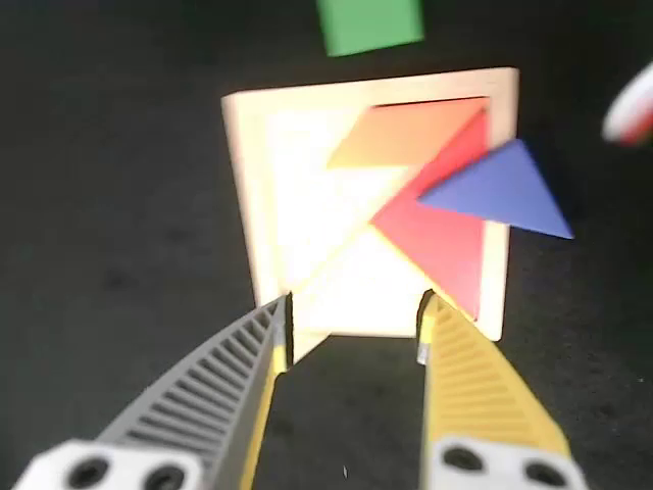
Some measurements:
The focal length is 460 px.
[request] Depth of the dark blue triangle @ 502,190 from the viewer? Reply in plain English.
[reply] Approximately 0.199 m.
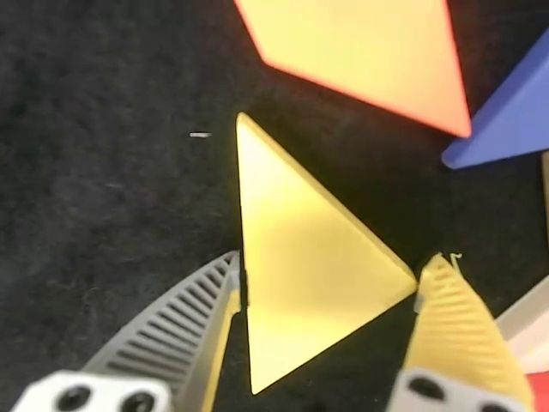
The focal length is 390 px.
[request] Depth of the yellow triangle @ 296,283 from the viewer? Reply in plain English.
[reply] Approximately 0.109 m.
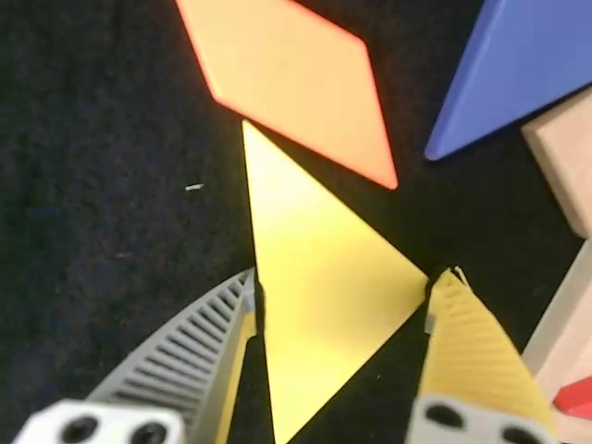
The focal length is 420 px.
[request] Depth of the blue triangle @ 518,65 from the viewer? Reply in plain English.
[reply] Approximately 0.092 m.
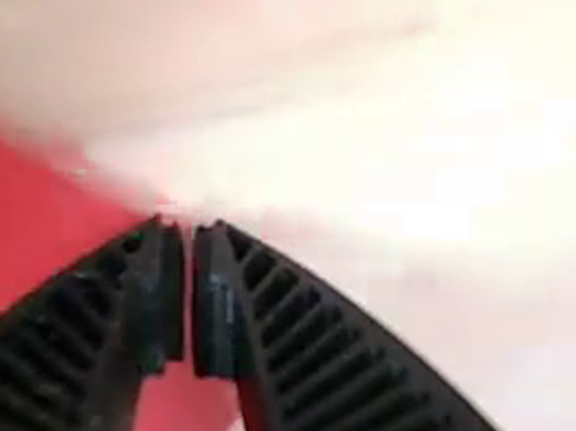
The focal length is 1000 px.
[request] Depth of the surface at 449,75 from the viewer? Reply in plain English.
[reply] Approximately 0.133 m.
